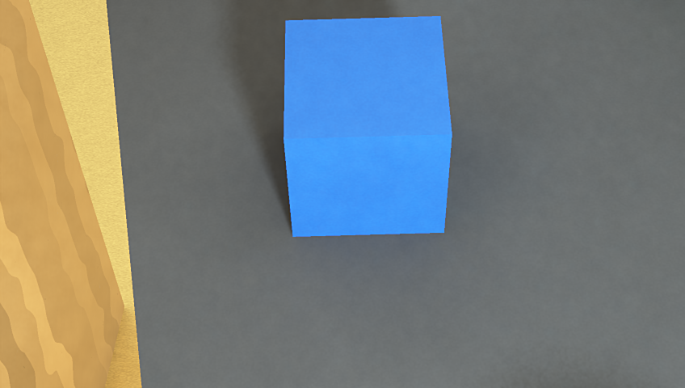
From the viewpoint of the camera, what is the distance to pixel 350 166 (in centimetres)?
31.8

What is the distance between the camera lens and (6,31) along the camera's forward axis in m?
0.982

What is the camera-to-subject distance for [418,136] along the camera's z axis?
12.13 inches

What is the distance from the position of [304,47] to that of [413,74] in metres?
0.032

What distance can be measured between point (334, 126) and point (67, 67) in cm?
142.0

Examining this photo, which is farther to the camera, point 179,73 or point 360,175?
point 179,73

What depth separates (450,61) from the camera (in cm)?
38.4

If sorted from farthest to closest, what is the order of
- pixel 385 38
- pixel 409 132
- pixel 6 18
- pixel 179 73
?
pixel 6 18, pixel 179 73, pixel 385 38, pixel 409 132

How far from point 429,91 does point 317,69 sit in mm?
32

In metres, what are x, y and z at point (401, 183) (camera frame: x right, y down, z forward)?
(0.016, -0.003, 0.324)

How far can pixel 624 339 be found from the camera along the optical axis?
32.0 centimetres

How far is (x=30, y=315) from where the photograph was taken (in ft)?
3.559

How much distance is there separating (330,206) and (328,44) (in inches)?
1.77

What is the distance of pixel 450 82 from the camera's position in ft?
1.242

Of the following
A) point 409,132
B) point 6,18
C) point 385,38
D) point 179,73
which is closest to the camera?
point 409,132

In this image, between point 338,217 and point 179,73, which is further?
point 179,73

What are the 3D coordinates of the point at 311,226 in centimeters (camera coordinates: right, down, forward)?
(-0.9, 0.9, 33.9)

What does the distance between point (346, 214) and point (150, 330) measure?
0.063 metres

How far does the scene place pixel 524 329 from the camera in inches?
12.69

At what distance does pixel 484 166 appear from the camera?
1.172 ft

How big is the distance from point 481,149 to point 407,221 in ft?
0.130

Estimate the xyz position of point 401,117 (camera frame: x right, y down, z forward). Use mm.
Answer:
(16, -20, 312)

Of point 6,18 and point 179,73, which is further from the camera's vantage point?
point 6,18
